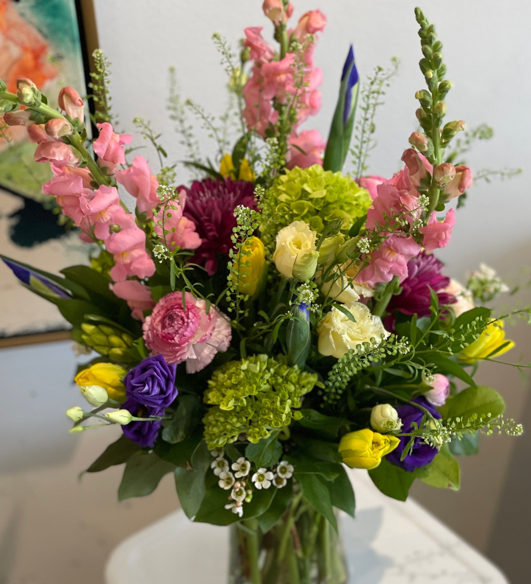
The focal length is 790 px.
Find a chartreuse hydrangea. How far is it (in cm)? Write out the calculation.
Position in the image: (253, 399)
Edges: (204, 423), (311, 373)
Span in pixels = sqrt((311 - 204)**2 + (423 - 373)**2) = 118 px
Actual span ~ 9.9 cm
Depth = focal length * actual span / span in pixels = 790 * 9.9 / 118 = 66.3 cm
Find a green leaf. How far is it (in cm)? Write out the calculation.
Position in the image: (193, 480)
Edges: (186, 515), (202, 440)
Span in pixels = sqrt((202 - 186)**2 + (515 - 440)**2) = 77 px
Actual span ~ 6.9 cm
Depth = focal length * actual span / span in pixels = 790 * 6.9 / 77 = 70.8 cm
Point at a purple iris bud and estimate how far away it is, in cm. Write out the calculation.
Position in the image: (349, 83)
Edges: (345, 125), (351, 45)
Span in pixels = sqrt((351 - 345)**2 + (125 - 45)**2) = 80 px
Actual span ~ 7.5 cm
Depth = focal length * actual span / span in pixels = 790 * 7.5 / 80 = 74.1 cm
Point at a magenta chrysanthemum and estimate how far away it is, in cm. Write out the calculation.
Position in the image: (215, 215)
Edges: (208, 274), (226, 178)
Span in pixels = sqrt((226 - 208)**2 + (274 - 178)**2) = 98 px
Actual span ~ 8.4 cm
Depth = focal length * actual span / span in pixels = 790 * 8.4 / 98 = 67.7 cm
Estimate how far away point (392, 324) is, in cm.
72.1
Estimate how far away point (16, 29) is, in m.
0.887
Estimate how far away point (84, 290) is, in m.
0.767
